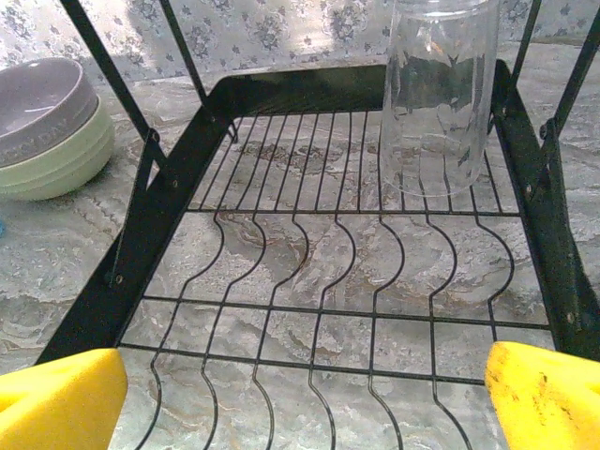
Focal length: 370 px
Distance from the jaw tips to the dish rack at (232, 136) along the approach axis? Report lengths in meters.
About 0.363 m along the axis.
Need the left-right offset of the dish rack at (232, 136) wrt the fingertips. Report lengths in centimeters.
Something like 8.1 cm to the left.
